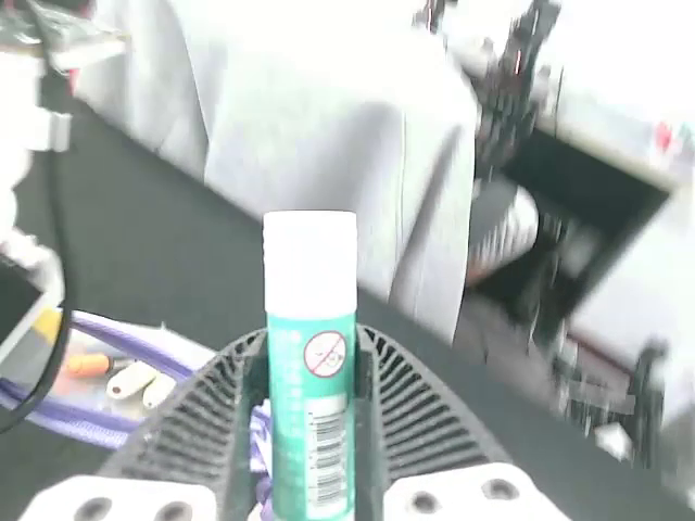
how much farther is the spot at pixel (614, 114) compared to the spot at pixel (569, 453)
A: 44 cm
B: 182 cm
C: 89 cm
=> C
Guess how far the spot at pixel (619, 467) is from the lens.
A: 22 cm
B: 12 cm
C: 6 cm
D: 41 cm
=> D
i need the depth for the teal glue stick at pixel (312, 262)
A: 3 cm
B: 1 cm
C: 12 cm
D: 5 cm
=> C
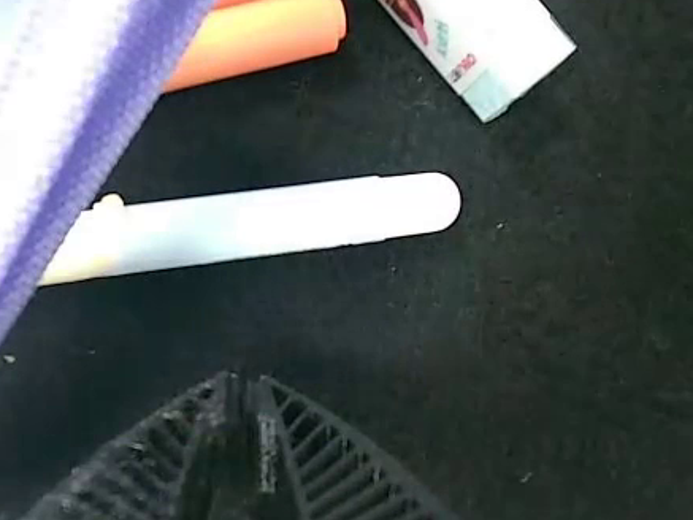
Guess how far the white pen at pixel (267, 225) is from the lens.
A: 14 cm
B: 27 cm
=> A
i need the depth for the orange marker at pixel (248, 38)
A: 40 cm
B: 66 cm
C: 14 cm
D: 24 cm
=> C
